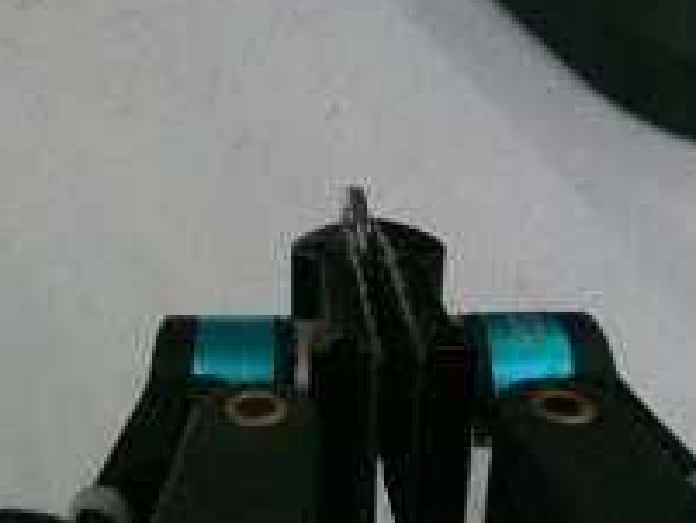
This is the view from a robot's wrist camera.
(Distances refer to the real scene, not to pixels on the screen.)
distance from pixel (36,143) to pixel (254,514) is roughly twenty-two centimetres
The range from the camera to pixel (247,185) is twenty-four centimetres.
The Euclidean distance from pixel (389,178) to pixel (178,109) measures eight centimetres.
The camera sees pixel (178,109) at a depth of twenty-six centimetres.
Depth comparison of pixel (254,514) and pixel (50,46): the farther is pixel (50,46).
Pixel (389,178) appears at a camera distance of twenty-four centimetres.
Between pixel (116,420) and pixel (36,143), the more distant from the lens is pixel (36,143).
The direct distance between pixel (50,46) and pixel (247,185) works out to ten centimetres.
